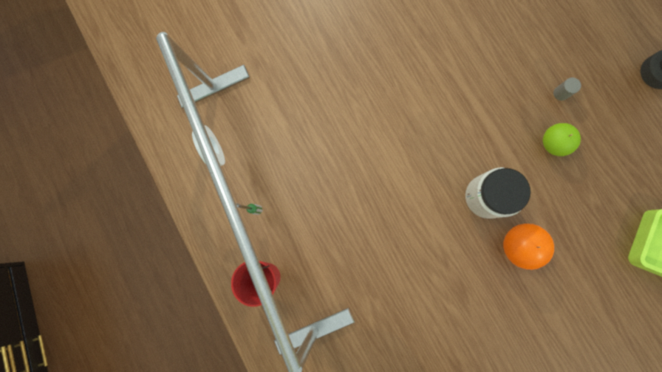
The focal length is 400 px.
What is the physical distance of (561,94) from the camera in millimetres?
772

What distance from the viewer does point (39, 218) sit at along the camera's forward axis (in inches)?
68.47

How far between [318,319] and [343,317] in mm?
54

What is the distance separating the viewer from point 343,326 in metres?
0.769

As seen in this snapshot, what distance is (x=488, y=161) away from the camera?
79.4 cm

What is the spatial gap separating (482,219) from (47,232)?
5.907 ft

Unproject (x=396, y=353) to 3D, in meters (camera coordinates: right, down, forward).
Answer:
(0.126, 0.323, 0.767)

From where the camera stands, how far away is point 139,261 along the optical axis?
1.679 metres

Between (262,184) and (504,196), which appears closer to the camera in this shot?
(504,196)

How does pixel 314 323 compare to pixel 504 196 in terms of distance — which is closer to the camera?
pixel 504 196

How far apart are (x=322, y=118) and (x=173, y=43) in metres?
0.313

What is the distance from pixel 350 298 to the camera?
2.578ft

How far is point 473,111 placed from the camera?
2.651 feet

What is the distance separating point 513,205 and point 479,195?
0.057 m

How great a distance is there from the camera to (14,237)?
1.739 metres

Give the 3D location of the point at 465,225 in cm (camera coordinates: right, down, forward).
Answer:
(26.4, 7.8, 78.4)

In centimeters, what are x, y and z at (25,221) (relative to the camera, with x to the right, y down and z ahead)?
(-133.6, 15.4, 174.3)

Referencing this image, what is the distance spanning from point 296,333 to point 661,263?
0.698 metres

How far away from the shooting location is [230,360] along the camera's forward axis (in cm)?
160.1

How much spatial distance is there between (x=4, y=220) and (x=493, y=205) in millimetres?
2027
